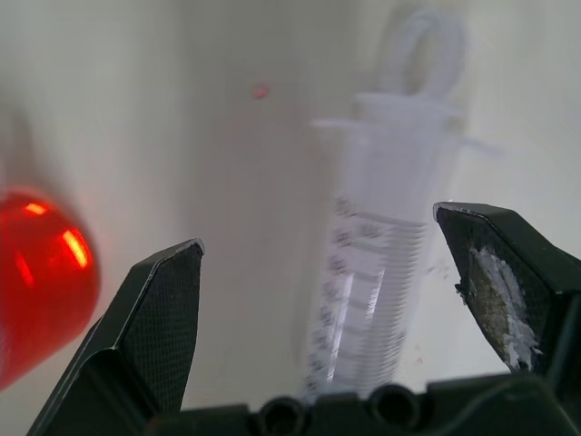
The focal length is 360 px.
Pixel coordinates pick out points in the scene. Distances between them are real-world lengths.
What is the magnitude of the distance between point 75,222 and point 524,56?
187mm

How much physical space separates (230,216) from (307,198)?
1.29 inches

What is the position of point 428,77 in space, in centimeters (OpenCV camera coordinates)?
(4.6, -4.4, 11.3)

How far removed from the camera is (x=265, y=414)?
0.189 ft

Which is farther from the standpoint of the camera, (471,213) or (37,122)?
(37,122)

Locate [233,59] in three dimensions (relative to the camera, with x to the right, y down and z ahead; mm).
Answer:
(-19, -58, 131)

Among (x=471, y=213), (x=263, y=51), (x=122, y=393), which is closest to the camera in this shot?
(x=122, y=393)

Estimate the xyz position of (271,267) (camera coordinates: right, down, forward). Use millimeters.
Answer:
(-5, 19, 139)

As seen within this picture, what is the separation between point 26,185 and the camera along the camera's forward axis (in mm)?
166

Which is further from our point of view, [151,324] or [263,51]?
[263,51]

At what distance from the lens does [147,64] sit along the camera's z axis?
0.453 ft

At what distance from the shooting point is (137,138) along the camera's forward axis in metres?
0.147

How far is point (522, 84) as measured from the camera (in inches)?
4.32

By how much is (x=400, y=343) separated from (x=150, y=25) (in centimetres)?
15.1

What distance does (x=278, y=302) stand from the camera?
0.141m

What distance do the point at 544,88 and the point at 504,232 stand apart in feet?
0.224

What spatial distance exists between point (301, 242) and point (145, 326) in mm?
75

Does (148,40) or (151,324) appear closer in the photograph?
(151,324)

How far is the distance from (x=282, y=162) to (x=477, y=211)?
0.071 meters

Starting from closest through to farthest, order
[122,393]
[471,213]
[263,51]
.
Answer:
1. [122,393]
2. [471,213]
3. [263,51]

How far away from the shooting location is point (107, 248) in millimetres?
164

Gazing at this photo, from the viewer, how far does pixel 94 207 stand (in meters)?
0.160

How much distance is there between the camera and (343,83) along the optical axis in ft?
0.398
